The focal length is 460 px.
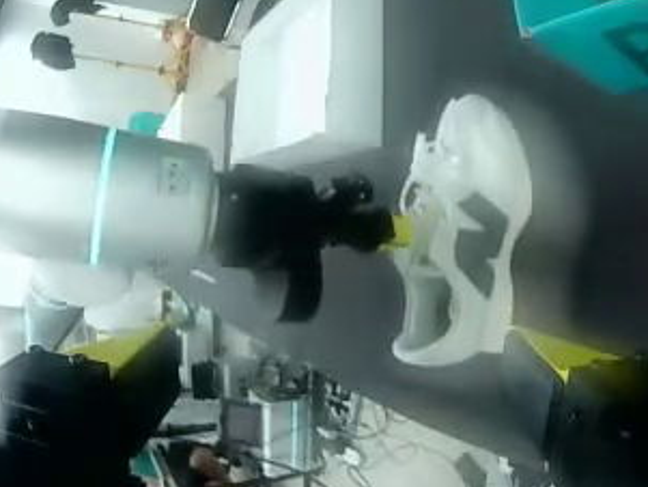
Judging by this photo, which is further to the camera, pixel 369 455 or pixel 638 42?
pixel 369 455

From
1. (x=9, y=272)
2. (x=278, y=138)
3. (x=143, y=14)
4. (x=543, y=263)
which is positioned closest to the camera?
(x=543, y=263)

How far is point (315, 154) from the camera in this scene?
743 millimetres

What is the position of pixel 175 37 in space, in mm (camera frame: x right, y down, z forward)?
(-1655, -2176, 4395)

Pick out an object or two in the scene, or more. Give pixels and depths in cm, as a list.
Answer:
- standing shoe (457, 216): 42.7 cm

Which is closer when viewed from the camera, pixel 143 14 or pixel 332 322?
pixel 332 322

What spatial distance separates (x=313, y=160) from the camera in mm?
792

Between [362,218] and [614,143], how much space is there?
0.247 metres

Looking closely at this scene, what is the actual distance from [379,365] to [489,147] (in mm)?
363

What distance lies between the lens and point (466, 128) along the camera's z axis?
44.3cm

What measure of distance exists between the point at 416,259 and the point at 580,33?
0.855ft

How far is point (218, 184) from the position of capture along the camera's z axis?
315 millimetres

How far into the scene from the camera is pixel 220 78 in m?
3.571

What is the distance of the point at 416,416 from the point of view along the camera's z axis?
0.584m

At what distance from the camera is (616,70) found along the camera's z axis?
293mm

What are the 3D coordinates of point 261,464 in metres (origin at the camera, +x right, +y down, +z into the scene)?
(-0.313, 1.107, 2.064)

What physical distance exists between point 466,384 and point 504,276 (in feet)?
0.493

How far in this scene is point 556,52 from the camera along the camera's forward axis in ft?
0.923
